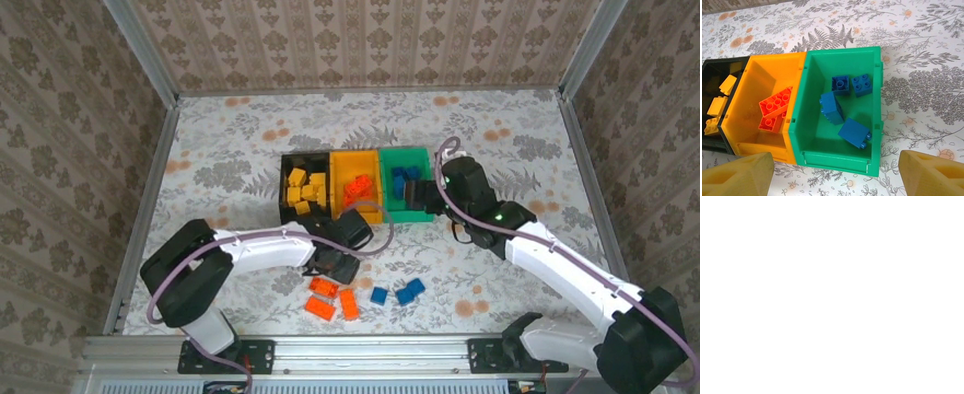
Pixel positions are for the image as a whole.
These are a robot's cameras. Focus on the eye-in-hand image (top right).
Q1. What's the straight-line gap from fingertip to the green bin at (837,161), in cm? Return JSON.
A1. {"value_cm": 13.8}

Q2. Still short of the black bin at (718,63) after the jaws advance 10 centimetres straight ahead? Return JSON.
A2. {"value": true}

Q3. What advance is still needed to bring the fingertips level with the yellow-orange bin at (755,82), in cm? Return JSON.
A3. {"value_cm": 22.2}

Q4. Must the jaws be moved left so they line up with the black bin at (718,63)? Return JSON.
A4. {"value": true}

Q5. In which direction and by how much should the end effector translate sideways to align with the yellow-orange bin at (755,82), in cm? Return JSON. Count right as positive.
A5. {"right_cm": -15.0}

